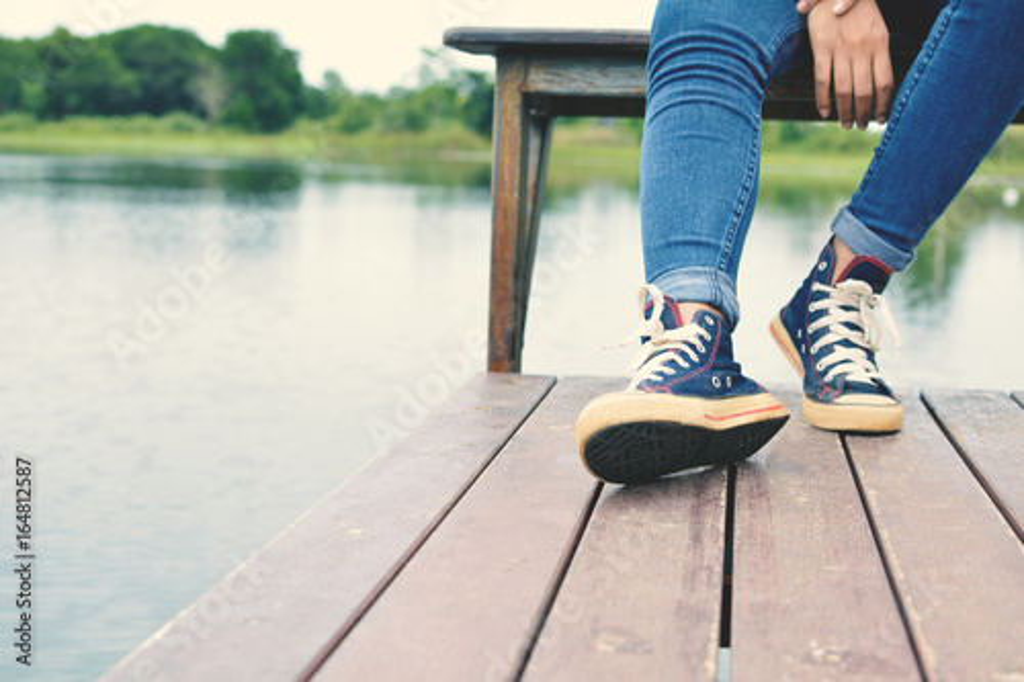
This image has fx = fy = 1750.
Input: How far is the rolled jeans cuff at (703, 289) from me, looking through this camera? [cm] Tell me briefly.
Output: The range from the camera to the rolled jeans cuff at (703, 289) is 183.5 cm.
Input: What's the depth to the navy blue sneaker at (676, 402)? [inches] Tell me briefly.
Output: Looking through the camera, the navy blue sneaker at (676, 402) is about 68.8 in away.
